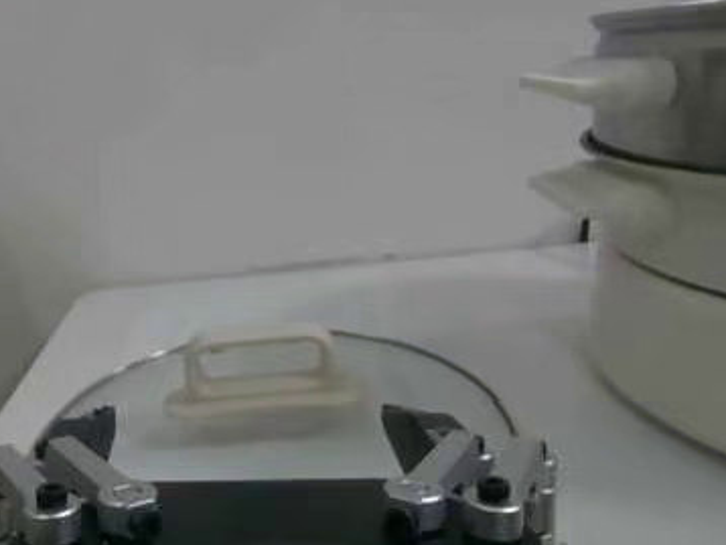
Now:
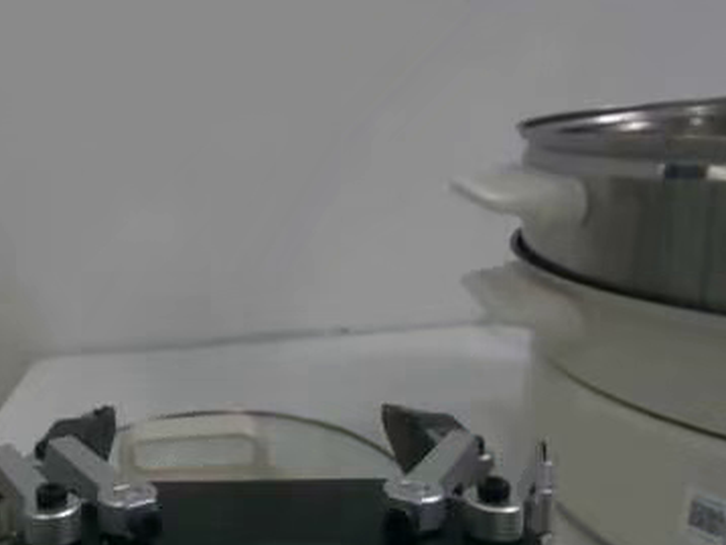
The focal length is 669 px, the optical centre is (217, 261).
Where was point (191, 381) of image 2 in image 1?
[240, 307]
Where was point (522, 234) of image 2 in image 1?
[593, 132]
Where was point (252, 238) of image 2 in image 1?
[297, 164]
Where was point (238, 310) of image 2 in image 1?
[283, 239]
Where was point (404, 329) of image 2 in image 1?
[453, 255]
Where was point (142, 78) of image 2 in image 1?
[184, 0]
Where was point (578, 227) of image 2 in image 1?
[667, 107]
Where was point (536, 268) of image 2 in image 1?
[613, 160]
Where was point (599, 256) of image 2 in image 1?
[688, 135]
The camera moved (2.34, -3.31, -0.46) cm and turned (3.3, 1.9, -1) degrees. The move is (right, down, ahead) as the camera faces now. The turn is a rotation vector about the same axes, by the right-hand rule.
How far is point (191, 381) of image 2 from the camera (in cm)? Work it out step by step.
Match in image 1: (240, 307)
Lens distortion: small
With the camera's turn undone = (240, 307) rotated by (-3.3, -1.9, 1) degrees = (217, 346)
Parallax in y = 346 - 381 = -35 px
Pixels from centre = 346 - 261 = 85 px
Depth = (focal length * move down - pixels from centre * move ahead) / parallax = (669 * (-3.31) - 85 * (-0.46)) / (-35) = (-2214.39 - (-39.1)) / (-35) = -2175.29 / (-35) = 62.2 cm
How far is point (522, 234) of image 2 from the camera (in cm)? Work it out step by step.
Match in image 1: (593, 132)
Lens distortion: small
With the camera's turn undone = (593, 132) rotated by (-3.3, -1.9, 1) degrees = (563, 180)
Parallax in y = 180 - 234 = -54 px
Pixels from centre = 180 - 261 = -81 px
Depth = (focal length * move down - pixels from centre * move ahead) / parallax = (669 * (-3.31) - (-81) * (-0.46)) / (-54) = (-2214.39 - 37.26) / (-54) = -2251.65 / (-54) = 41.7 cm
